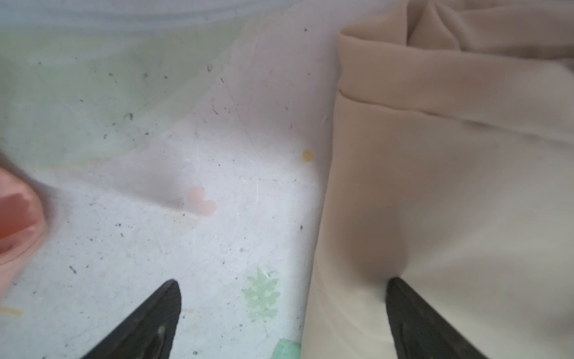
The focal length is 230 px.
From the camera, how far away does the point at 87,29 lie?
9.1 cm

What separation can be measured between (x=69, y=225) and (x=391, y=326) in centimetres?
15.2

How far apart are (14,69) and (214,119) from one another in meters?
0.081

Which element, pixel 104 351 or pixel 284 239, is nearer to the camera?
pixel 104 351

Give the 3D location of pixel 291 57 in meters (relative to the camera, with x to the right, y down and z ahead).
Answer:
(0.002, -0.053, 0.106)

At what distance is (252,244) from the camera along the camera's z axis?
133 mm

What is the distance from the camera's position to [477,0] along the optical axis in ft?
0.348

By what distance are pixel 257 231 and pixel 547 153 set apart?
121 mm

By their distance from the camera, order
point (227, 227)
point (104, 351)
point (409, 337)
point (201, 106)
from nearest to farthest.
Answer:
point (104, 351), point (409, 337), point (201, 106), point (227, 227)

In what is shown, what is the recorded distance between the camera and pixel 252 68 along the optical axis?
0.344 ft

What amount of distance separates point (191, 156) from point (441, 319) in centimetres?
11.3

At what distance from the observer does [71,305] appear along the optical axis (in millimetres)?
128

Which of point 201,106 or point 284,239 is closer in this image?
point 201,106

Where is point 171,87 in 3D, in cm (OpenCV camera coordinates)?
(-5.2, -3.9, 10.3)

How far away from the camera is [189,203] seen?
0.121 meters

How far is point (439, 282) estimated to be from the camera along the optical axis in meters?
0.095

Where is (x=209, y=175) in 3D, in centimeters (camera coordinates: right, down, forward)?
(-3.9, -0.2, 11.8)

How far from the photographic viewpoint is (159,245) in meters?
0.125

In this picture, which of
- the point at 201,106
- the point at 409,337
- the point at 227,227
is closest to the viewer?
the point at 409,337

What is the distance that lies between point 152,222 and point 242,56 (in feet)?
0.293

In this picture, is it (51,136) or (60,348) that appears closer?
(51,136)

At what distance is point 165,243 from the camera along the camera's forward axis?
0.125m

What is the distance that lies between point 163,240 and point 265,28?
0.111 meters
